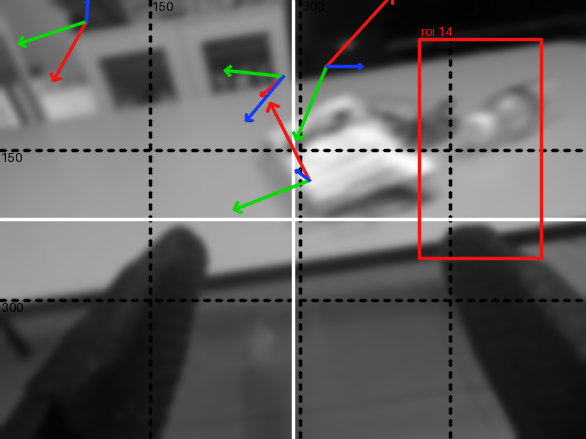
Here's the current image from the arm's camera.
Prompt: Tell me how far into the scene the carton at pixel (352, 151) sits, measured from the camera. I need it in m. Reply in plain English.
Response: It's about 0.336 m away.

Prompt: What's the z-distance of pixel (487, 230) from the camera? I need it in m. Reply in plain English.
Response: Approximately 0.090 m.

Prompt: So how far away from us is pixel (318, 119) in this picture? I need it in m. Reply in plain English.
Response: It's roughly 0.406 m from the lens.

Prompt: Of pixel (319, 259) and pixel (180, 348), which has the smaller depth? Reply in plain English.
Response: Pixel (180, 348) is closer.

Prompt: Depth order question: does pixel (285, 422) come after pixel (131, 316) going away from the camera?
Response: Yes.

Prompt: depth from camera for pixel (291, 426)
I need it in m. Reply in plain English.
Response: 0.850 m.

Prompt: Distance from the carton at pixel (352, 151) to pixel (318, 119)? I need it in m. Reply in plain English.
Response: That's roughly 0.089 m.

